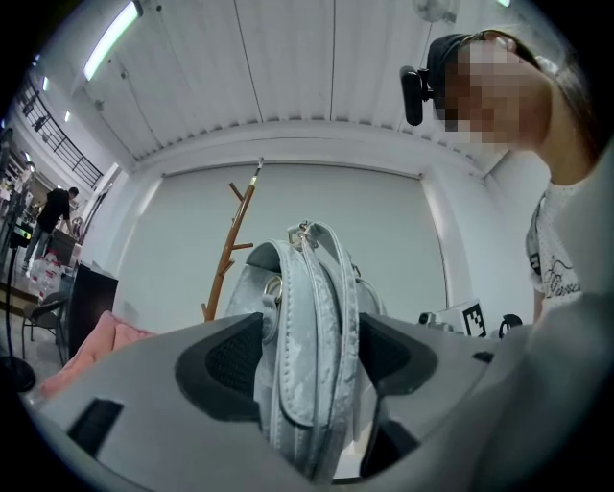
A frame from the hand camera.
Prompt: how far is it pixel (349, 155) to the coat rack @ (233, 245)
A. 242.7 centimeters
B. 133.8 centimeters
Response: B

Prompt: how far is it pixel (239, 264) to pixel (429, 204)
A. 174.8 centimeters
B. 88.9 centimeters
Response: A

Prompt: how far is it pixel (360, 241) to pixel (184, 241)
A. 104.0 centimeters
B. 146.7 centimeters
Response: B

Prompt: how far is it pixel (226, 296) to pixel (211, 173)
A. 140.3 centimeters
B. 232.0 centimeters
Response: A

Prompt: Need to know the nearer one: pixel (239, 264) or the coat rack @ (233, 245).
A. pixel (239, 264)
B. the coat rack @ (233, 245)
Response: B

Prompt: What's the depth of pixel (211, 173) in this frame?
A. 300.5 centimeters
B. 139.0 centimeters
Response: B

